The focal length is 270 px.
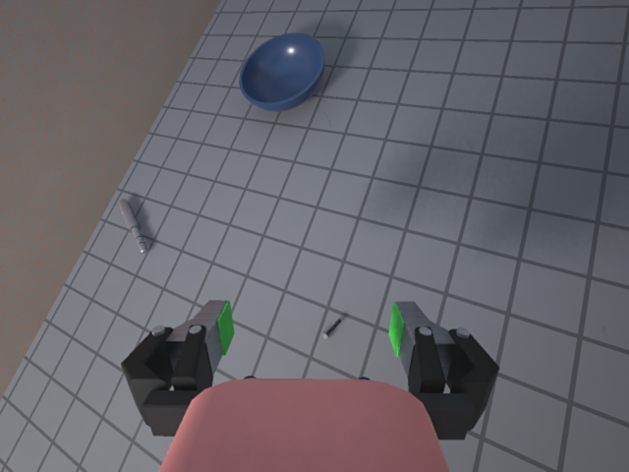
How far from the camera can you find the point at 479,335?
0.549ft

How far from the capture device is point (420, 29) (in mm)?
249

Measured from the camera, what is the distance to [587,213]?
0.563 feet

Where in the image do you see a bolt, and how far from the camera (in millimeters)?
[331, 329], 187 millimeters

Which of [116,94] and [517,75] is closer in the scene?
[517,75]

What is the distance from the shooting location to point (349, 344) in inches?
7.29

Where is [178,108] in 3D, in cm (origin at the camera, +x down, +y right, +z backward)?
(-14.6, -15.6, -30.5)

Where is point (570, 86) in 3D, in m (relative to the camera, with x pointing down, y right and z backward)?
(-0.112, 0.191, -0.198)

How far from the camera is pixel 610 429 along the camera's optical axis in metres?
0.140

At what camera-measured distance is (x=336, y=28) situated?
27.8 centimetres

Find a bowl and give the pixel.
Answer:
[283, 72]

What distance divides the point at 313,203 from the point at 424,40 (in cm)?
18.3

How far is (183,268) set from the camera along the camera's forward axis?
23.9 centimetres

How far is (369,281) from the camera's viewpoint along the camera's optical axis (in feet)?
0.637

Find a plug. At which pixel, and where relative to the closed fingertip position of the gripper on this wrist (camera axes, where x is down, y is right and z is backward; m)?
(133, 224), offset (-0.052, -0.174, -0.124)

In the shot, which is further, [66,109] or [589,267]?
[66,109]

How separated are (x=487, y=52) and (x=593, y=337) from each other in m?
0.225

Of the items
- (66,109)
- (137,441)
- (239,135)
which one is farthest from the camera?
(66,109)

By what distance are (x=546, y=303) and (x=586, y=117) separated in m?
0.137

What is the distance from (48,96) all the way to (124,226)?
30.6 cm
